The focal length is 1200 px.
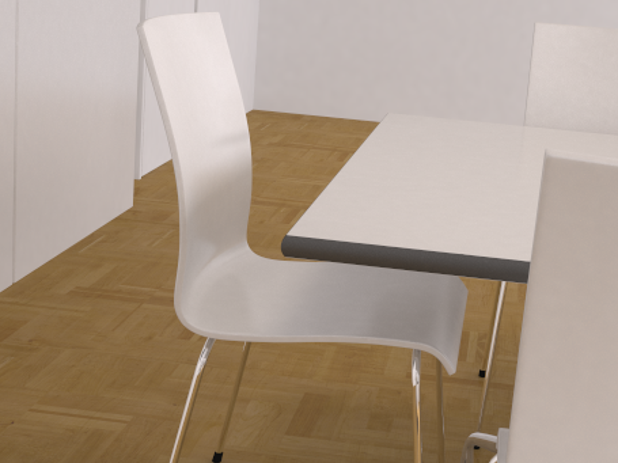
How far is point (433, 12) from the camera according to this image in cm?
731

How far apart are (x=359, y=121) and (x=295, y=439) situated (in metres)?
4.93

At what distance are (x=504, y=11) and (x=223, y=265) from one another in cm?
534

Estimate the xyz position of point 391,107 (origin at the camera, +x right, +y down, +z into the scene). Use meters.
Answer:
(0.52, -0.77, 7.49)

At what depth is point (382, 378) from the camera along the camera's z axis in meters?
3.09

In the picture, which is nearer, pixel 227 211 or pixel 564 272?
pixel 564 272

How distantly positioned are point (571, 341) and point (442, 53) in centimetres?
640

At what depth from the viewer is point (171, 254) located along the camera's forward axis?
13.5ft

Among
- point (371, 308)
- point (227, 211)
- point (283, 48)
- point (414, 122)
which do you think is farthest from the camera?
point (283, 48)

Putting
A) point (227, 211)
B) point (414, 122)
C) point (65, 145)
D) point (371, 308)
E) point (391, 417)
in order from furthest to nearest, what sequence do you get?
point (65, 145)
point (391, 417)
point (414, 122)
point (227, 211)
point (371, 308)

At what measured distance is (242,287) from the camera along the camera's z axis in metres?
2.18

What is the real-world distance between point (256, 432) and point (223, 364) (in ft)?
1.43

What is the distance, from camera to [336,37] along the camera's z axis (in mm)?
7445

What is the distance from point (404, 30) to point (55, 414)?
505cm

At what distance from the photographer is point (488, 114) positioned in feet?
24.2

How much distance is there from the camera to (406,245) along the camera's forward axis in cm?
150

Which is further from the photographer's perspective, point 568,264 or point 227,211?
point 227,211

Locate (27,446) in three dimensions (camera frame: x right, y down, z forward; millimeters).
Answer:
(-588, 450, 2567)

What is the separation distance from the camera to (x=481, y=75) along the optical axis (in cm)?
735

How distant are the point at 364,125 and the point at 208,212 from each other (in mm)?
5242

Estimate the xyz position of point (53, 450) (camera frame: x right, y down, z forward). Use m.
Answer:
(-0.53, 0.46, 2.56)

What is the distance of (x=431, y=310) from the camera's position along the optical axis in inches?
80.7

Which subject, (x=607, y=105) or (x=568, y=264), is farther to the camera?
(x=607, y=105)
